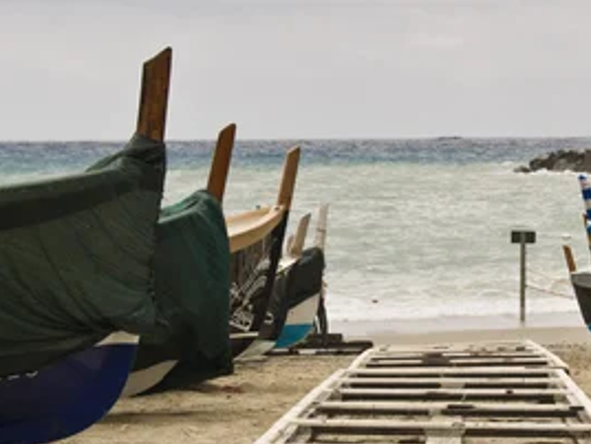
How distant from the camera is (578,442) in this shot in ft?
22.2

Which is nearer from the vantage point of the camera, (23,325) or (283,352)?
(23,325)

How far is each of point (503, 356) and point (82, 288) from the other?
18.3ft

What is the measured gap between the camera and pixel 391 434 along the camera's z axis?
707 centimetres

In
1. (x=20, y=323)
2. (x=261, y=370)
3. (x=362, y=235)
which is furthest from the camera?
(x=362, y=235)

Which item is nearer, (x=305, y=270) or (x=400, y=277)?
(x=305, y=270)

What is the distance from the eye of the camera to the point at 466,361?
431 inches

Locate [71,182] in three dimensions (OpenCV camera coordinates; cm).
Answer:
(-101, -18, 643)

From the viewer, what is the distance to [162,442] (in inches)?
295

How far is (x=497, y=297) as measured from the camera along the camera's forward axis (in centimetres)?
2090

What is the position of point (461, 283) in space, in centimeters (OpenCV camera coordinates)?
(270, 100, 2236)

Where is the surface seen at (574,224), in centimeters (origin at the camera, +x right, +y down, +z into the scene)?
(695, 4, 3423)

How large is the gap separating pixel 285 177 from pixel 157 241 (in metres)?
4.13

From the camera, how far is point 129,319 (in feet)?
21.7

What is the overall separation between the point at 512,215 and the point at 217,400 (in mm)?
26868

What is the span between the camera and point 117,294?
662 cm

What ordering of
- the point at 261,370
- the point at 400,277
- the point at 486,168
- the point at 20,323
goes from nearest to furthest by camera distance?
the point at 20,323 → the point at 261,370 → the point at 400,277 → the point at 486,168

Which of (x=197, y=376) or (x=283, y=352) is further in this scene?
(x=283, y=352)

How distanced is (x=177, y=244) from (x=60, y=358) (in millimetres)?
1573

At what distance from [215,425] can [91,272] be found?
206cm

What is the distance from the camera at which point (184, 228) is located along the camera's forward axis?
787cm

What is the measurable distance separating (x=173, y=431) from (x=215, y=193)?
6.25 ft

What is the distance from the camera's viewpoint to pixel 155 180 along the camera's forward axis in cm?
702
